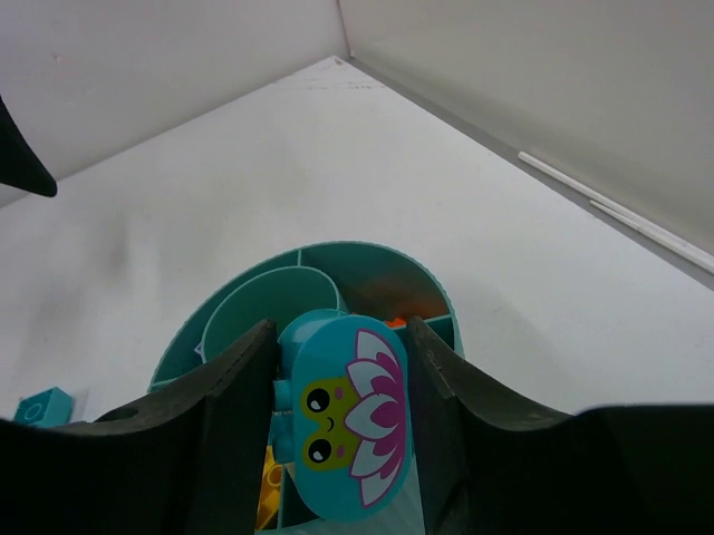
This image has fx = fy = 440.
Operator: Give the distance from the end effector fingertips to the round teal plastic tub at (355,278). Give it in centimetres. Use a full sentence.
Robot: The round teal plastic tub at (355,278) is located 10.9 cm from the end effector's fingertips.
